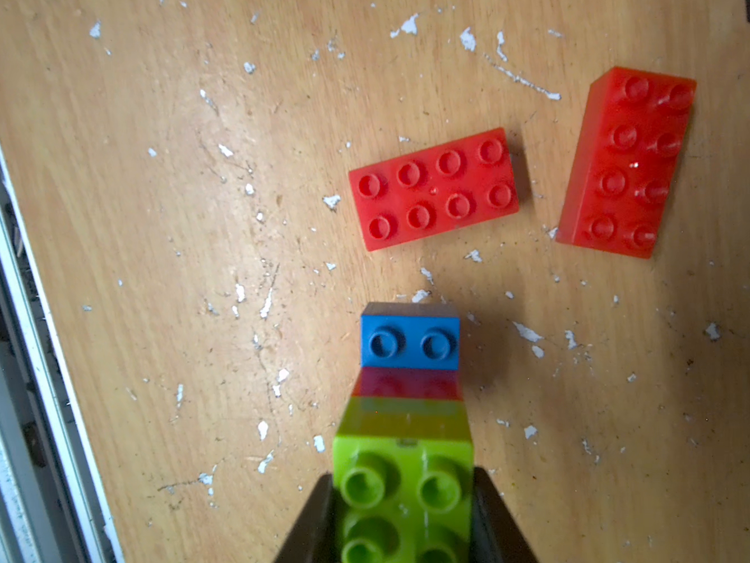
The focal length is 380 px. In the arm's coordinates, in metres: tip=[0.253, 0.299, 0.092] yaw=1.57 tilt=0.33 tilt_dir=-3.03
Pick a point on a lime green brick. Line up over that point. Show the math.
Lime green brick: at (403, 442)
Where the gripper would land: (392, 492)
Error right in the picture ≈ 0.003 m
Error up in the picture ≈ 0.020 m
Picture right, in the arm's axes = (cos(yaw), sin(yaw)) = (cos(1.57), sin(1.57)) = (0.001, 1.000)
Picture up, in the arm's axes = (-sin(yaw), cos(yaw)) = (-1.000, 0.001)
Move = error right × picture right + error up × picture up = 0.003 × (0.001, 1.000) + 0.020 × (-1.000, 0.001) = (-0.020, 0.003) m
Goal = tip + move = (0.253, 0.299) + (-0.020, 0.003) = (0.233, 0.302) m
Distance to move = √((-0.020)² + 0.003²) = 0.02022 m
Lined up already (within 0.02 m)? 0.02022 ≥ 0.02, so no
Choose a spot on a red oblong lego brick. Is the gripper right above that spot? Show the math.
Red oblong lego brick: at (445, 188)
Where the gripper would land: (392, 492)
Error right in the picture ≈ 0.018 m
Error up in the picture ≈ 0.075 m
Picture right, in the arm's axes = (cos(yaw), sin(yaw)) = (cos(1.57), sin(1.57)) = (0.001, 1.000)
Picture up, in the arm's axes = (-sin(yaw), cos(yaw)) = (-1.000, 0.001)
Move = error right × picture right + error up × picture up = 0.018 × (0.001, 1.000) + 0.075 × (-1.000, 0.001) = (-0.075, 0.018) m
Goal = tip + move = (0.253, 0.299) + (-0.075, 0.018) = (0.178, 0.317) m
Distance to move = √((-0.075)² + 0.018²) = 0.077 m
Lined up (within 0.02 m)? 0.077 ≥ 0.02, so no
